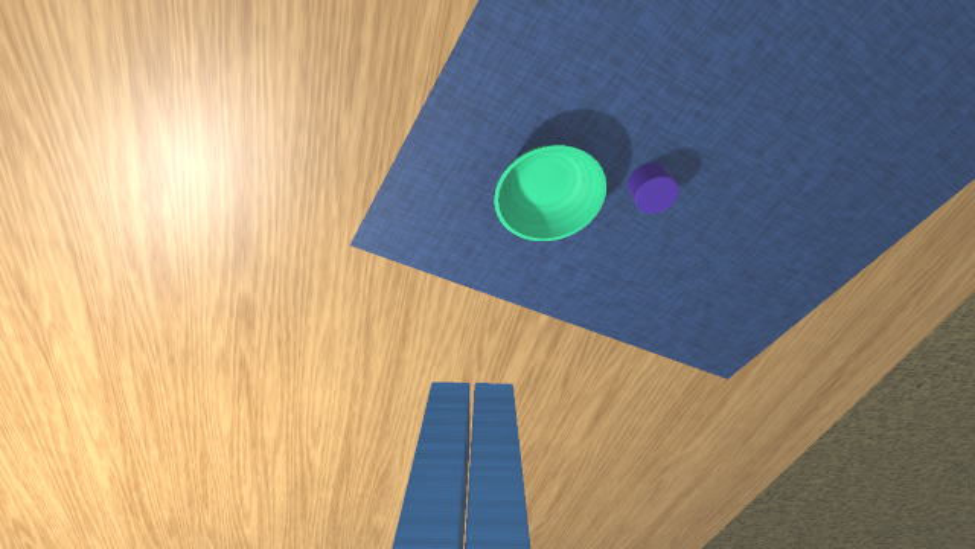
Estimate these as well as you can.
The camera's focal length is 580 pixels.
[request] how far forward along the gripper's pointing direction is the cylinder relative to the finger tips
[cm] Answer in a sentence.
[reply] Along the gripper's pointing direction, the cylinder lies ahead of the fingertips by 31.8 centimetres.
[request] how far forward along the gripper's pointing direction is the bowl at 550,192 relative to the finger tips
[cm] Answer in a sentence.
[reply] Along the gripper's pointing direction, the bowl lies ahead of the fingertips by 32.9 centimetres.
[request] how far forward along the gripper's pointing direction is the surface at 232,52 relative to the finger tips
[cm] Answer in a sentence.
[reply] Along the gripper's pointing direction, the surface at 232,52 lies ahead of the fingertips by 27.9 centimetres.
